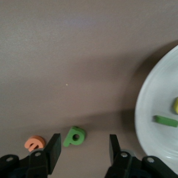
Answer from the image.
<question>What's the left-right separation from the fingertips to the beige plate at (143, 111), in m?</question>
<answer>Right by 0.075 m.</answer>
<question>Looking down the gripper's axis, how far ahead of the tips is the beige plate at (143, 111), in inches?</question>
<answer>1.1 in.</answer>
